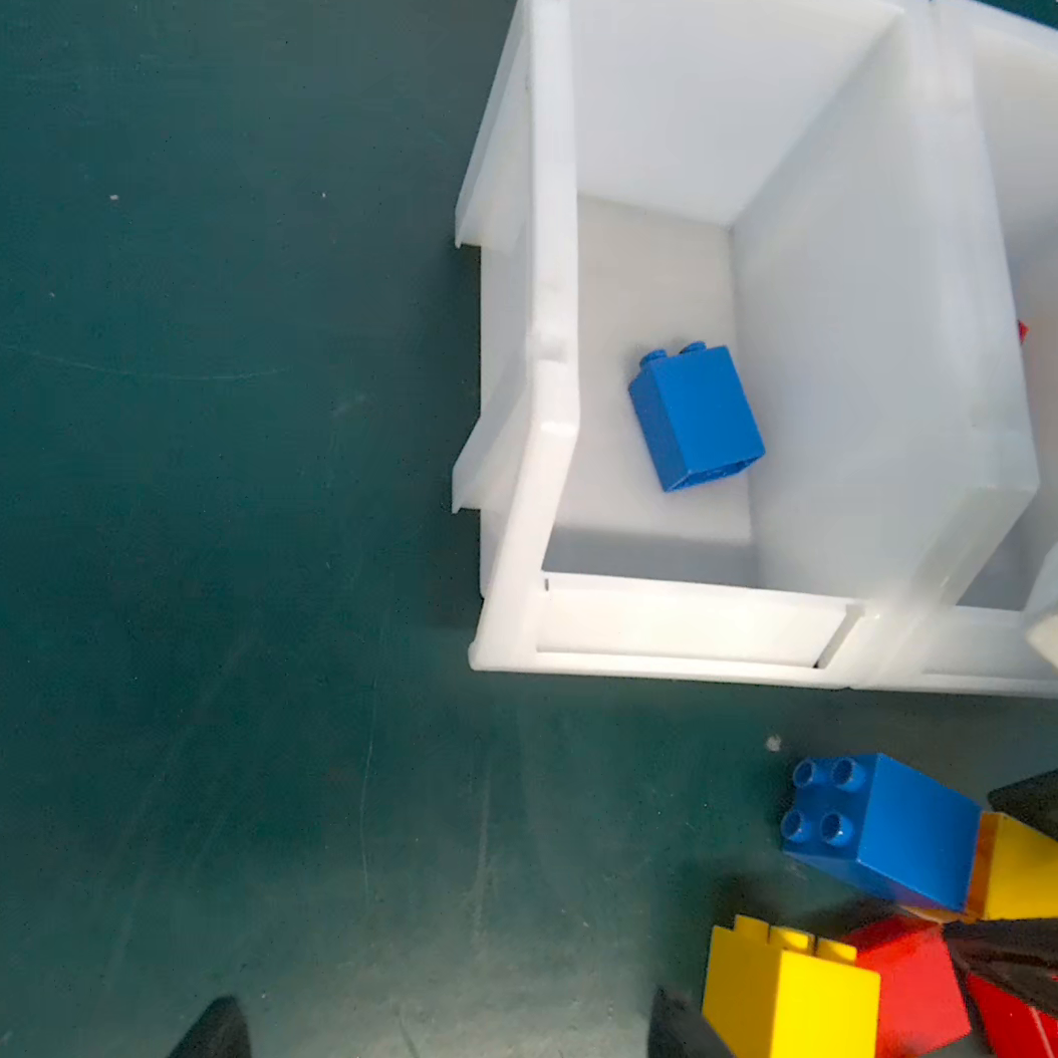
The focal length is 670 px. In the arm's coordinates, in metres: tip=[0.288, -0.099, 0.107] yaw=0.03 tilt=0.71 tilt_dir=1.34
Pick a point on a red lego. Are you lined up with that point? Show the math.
Red lego: pixel (902, 951)
Where the gripper would land if lowered vertically: (365, 882)
Error right in the picture ≈ 0.163 m
Error up in the picture ≈ -0.024 m
Picture right, in the arm's axes = (cos(yaw), sin(yaw)) = (cos(0.03), sin(0.03)) = (1.000, 0.030)
Picture up, in the arm's axes = (-sin(yaw), cos(yaw)) = (-0.030, 1.000)
Move = error right · picture right + error up · picture up = 0.163 · (1.000, 0.030) + (-0.024) · (-0.030, 1.000) = (0.164, -0.019) m
Target = tip + move = (0.288, -0.099) + (0.164, -0.019) = (0.452, -0.118) m
Length of the move = √(0.164² + (-0.019)²) = 0.165 m
Lined up (within 0.02 m)? 0.165 ≥ 0.02, so no
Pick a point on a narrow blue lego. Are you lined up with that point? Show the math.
Narrow blue lego: pixel (875, 825)
Where the gripper would land if lowered vertically: (365, 882)
Error right in the picture ≈ 0.143 m
Error up in the picture ≈ 0.013 m
Picture right, in the arm's axes = (cos(yaw), sin(yaw)) = (cos(0.03), sin(0.03)) = (1.000, 0.030)
Picture up, in the arm's axes = (-sin(yaw), cos(yaw)) = (-0.030, 1.000)
Move = error right · picture right + error up · picture up = 0.143 · (1.000, 0.030) + 0.013 · (-0.030, 1.000) = (0.143, 0.017) m
Target = tip + move = (0.288, -0.099) + (0.143, 0.017) = (0.431, -0.082) m
Length of the move = √(0.143² + 0.017²) = 0.144 m
Lined up (within 0.02 m)? 0.144 ≥ 0.02, so no
